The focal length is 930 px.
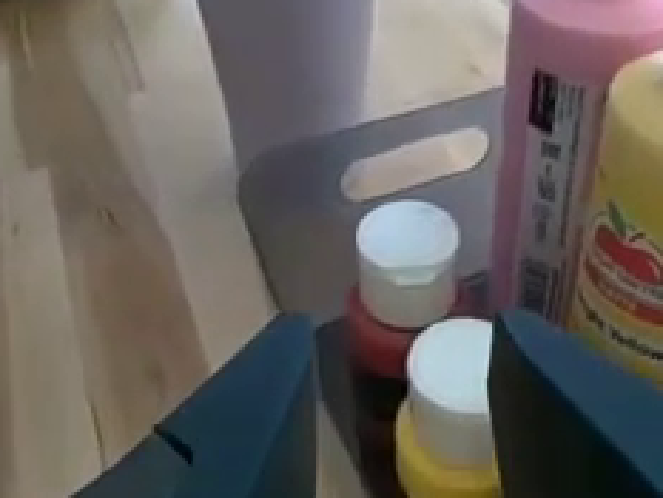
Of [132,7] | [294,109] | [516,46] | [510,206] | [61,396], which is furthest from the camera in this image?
[132,7]

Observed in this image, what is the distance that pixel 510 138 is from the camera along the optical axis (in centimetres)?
28.0

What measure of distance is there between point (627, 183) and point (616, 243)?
1.9 cm

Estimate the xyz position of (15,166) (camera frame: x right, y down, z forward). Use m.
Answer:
(-0.151, -0.040, 0.438)

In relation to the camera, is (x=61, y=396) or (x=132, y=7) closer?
(x=61, y=396)

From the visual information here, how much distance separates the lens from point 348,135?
0.31m

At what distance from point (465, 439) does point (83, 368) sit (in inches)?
7.36

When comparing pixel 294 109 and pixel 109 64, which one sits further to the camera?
pixel 109 64

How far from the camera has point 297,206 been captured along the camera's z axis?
1.022 feet

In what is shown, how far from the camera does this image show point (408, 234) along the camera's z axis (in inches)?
9.31

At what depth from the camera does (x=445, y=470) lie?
0.692 ft

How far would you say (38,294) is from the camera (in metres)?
0.38

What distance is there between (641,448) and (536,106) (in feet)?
0.66

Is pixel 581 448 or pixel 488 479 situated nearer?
pixel 581 448

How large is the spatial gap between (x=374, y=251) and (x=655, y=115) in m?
0.07

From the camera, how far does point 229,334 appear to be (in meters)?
0.35

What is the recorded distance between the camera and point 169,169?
43.1 centimetres

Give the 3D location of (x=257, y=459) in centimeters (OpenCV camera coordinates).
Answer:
(-0.5, 1.5, 6.9)

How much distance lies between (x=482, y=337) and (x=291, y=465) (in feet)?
0.45

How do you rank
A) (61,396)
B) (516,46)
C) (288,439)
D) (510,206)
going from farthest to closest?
(61,396) > (510,206) > (516,46) > (288,439)

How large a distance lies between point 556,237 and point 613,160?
0.233 feet

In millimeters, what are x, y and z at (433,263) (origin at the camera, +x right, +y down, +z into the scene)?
(26, 3, 230)

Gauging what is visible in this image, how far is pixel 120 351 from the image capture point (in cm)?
35.0
